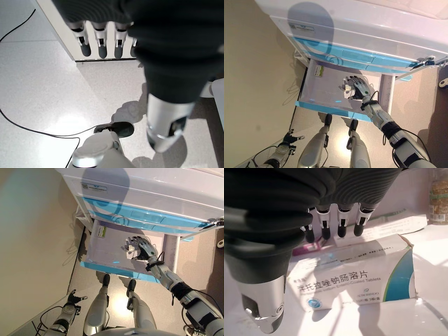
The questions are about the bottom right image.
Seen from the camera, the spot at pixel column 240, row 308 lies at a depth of 20.5 cm.
